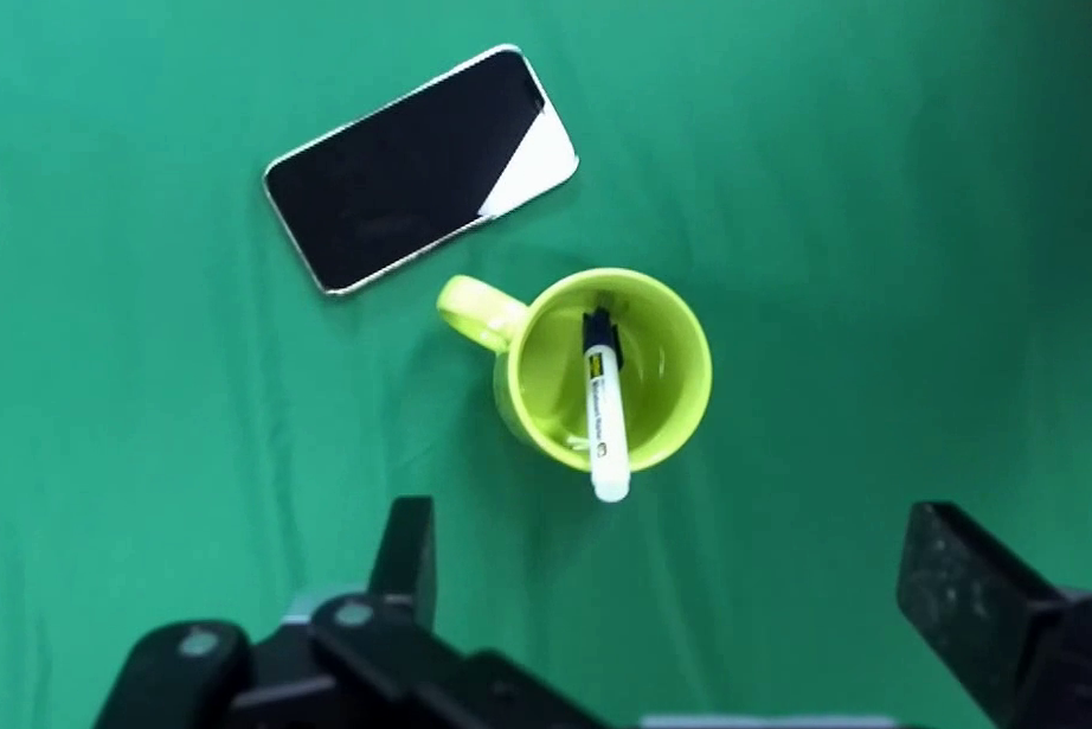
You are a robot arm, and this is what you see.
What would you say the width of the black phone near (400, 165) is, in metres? ~0.073 metres
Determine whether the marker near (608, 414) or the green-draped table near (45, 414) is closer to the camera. the marker
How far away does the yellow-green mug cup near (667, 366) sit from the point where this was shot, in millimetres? ~407 millimetres
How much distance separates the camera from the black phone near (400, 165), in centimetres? ~43.5 centimetres
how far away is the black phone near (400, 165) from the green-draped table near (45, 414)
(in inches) ~8.4 inches
